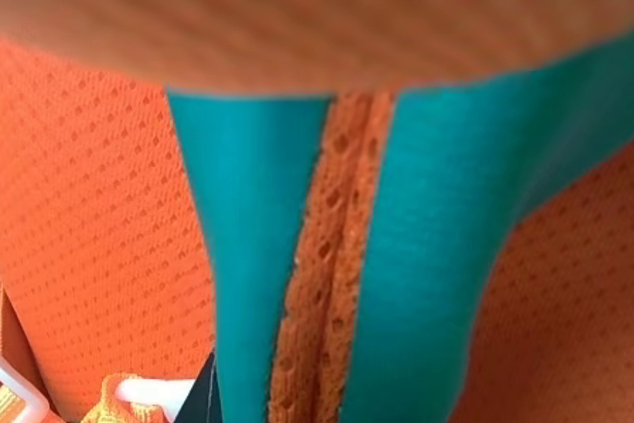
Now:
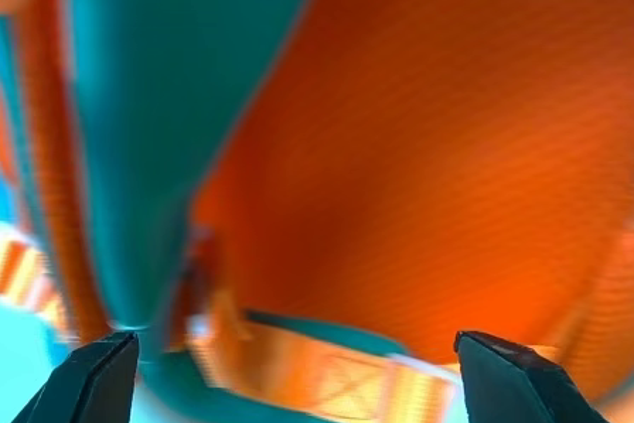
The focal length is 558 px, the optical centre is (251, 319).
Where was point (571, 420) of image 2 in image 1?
on the gripper
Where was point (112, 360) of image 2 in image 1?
on the gripper
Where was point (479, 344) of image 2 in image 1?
on the gripper
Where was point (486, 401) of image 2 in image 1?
on the gripper
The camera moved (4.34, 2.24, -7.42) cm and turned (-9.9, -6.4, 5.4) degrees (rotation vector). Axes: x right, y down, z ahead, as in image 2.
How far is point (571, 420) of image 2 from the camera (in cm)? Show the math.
Same point in image 1: it moves with the camera, so can't triangulate
Depth by eye ≈ 8.5 cm
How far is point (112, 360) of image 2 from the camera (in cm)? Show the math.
Same point in image 1: it moves with the camera, so can't triangulate
Depth by eye ≈ 11.1 cm
